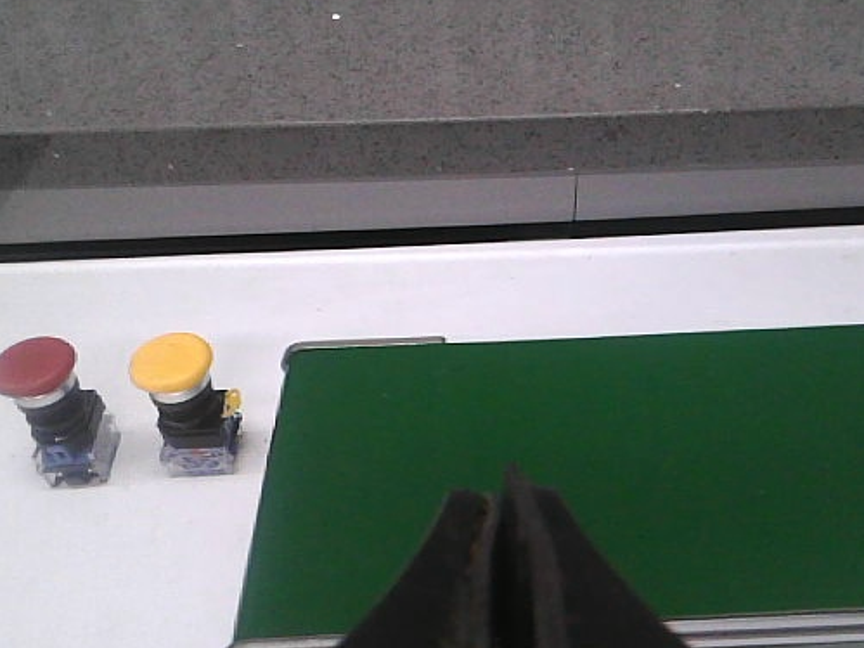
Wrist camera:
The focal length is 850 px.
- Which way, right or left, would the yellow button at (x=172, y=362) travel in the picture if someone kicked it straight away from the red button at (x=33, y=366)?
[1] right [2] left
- [1]
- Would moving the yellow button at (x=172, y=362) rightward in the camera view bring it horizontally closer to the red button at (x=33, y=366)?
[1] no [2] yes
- [1]
